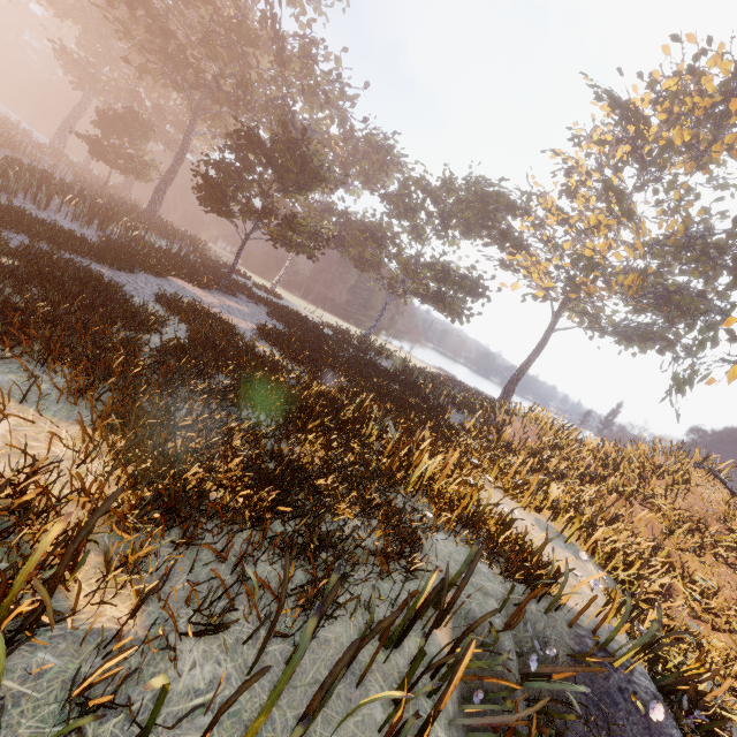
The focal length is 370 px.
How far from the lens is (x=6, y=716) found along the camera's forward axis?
222 cm

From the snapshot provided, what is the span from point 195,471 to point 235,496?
60 cm

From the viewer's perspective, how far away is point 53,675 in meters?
2.50

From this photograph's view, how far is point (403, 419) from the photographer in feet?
40.7

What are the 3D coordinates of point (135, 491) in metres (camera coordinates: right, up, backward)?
(-2.71, -1.42, -4.28)

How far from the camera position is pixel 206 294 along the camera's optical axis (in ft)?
54.9

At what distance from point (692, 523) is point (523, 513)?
9.33m

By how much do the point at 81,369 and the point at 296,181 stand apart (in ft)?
52.9

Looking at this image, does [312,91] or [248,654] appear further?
[312,91]

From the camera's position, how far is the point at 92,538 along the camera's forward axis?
3516 millimetres

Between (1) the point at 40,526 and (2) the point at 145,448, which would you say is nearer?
(1) the point at 40,526

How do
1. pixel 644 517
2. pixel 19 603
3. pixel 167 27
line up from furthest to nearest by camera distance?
pixel 167 27, pixel 644 517, pixel 19 603

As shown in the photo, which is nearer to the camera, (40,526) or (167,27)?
(40,526)

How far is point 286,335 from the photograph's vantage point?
635 inches

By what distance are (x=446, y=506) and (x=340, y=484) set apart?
8.54ft

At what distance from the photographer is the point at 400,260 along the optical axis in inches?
1261

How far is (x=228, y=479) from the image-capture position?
16.7ft

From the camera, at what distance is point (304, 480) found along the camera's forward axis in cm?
637

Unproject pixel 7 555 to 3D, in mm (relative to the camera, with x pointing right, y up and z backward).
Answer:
(-2882, -1494, -2941)

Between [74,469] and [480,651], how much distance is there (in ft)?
17.5

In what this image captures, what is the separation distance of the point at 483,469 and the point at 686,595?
8427 mm

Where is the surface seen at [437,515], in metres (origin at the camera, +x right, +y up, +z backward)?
(1.32, -2.83, -7.10)

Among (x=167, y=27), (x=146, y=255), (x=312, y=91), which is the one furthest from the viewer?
(x=312, y=91)
